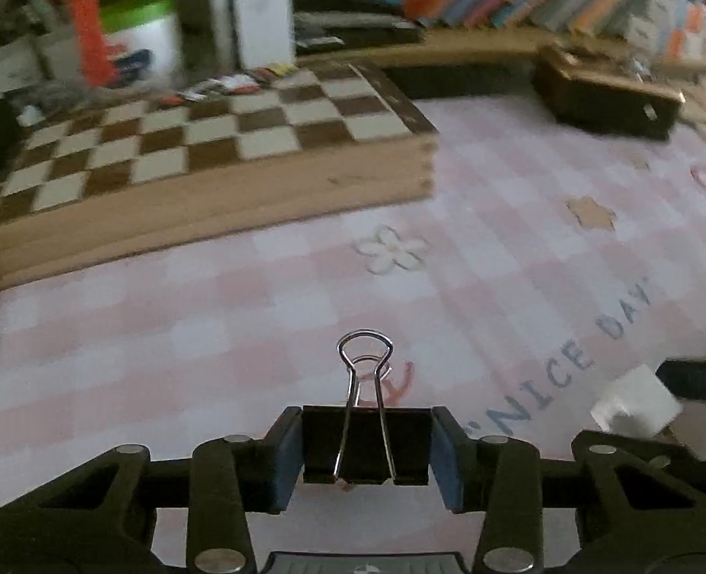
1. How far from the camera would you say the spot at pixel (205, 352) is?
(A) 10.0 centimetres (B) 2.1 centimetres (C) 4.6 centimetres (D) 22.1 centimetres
D
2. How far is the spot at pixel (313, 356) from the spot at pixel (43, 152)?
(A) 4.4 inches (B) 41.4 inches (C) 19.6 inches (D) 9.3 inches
D
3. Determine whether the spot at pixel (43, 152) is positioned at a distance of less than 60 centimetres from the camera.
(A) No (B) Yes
B
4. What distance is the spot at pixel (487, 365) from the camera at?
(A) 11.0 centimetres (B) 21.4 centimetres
B
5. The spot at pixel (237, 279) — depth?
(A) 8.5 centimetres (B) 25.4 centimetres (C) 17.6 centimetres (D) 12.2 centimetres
B
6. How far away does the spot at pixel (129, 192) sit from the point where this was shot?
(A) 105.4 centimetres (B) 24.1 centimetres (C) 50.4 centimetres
B
